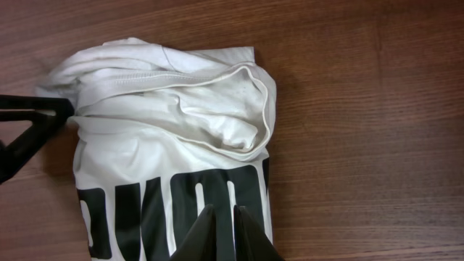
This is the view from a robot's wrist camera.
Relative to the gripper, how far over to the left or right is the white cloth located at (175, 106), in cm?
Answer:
5.2 centimetres left
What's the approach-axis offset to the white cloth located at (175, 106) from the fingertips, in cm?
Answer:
14.0 centimetres
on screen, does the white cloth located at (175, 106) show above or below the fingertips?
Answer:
above
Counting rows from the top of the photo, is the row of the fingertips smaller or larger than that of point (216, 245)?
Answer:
smaller
